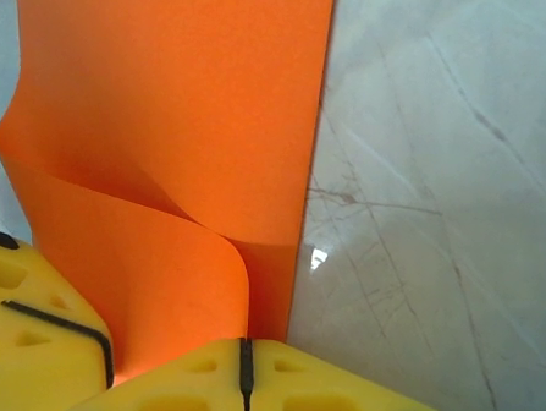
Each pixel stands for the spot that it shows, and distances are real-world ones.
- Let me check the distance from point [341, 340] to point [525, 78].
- Point [341, 340] and point [525, 78] sit about 0.051 metres from each other.
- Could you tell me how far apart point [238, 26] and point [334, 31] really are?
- In the real scene, point [238, 26] and point [334, 31] are separated by 0.019 metres, point to point.
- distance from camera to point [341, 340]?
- In camera coordinates, point [341, 340] has a depth of 0.086 metres.
